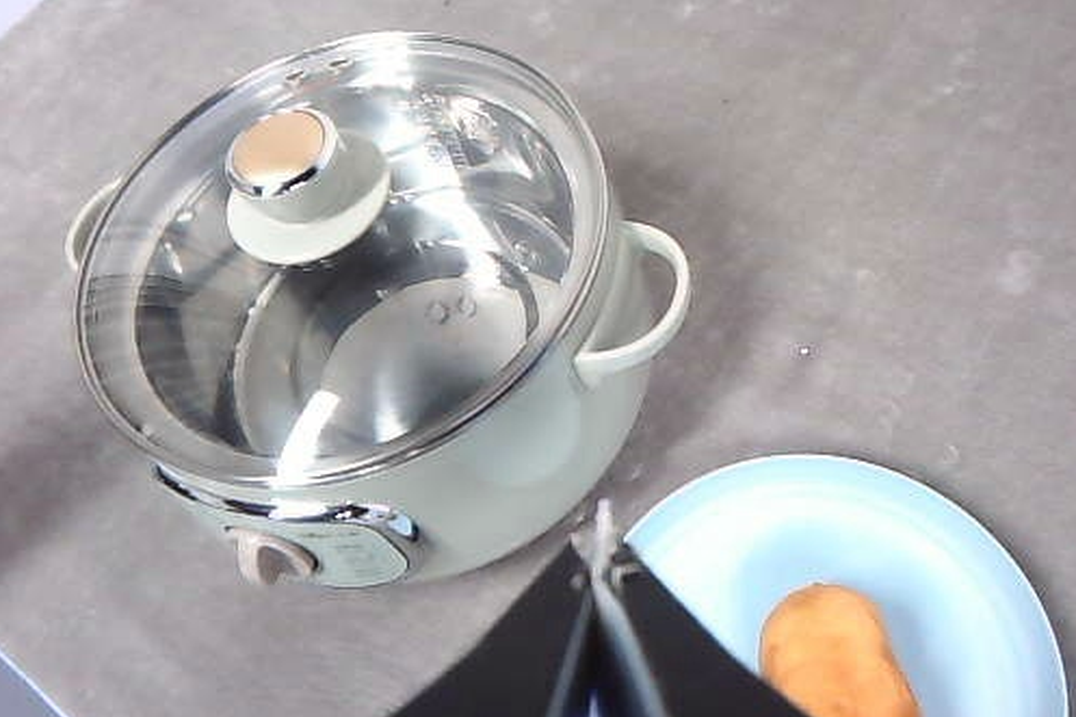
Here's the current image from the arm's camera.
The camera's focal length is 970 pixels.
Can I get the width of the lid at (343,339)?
23.3 cm
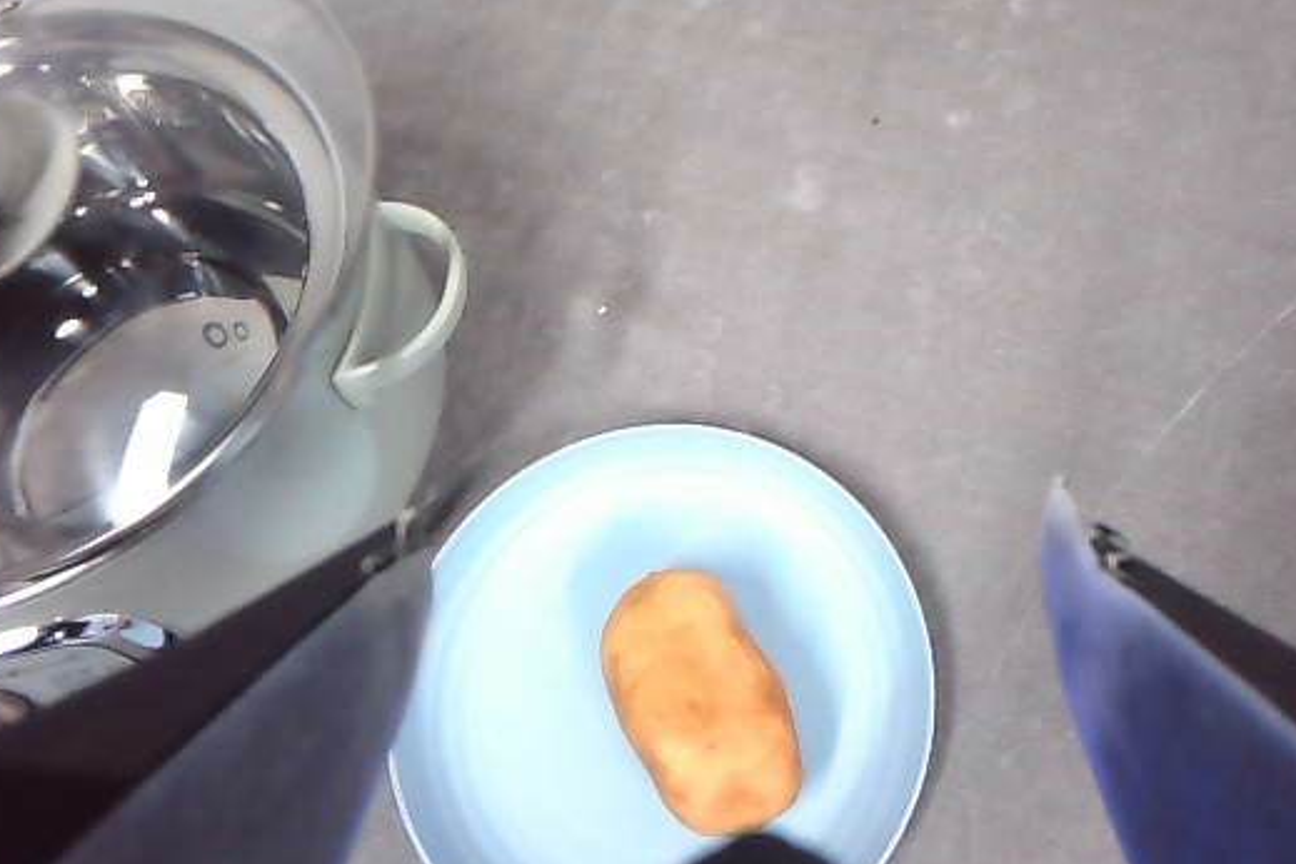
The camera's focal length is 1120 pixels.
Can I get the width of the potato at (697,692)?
5.3 cm
